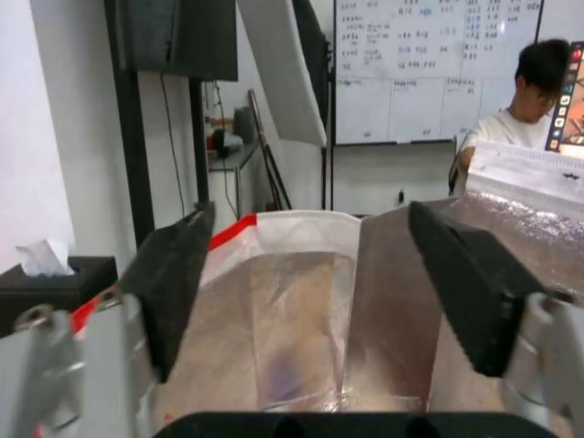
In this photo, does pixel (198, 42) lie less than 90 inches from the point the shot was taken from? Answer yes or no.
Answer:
Yes
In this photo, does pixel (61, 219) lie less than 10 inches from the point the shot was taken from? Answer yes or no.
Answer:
No
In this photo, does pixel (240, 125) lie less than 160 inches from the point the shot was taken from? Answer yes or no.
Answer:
Yes
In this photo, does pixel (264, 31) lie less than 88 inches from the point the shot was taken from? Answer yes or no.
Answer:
Yes
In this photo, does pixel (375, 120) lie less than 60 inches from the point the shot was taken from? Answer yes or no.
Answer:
No
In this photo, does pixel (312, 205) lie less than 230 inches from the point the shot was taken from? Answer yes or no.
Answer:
Yes
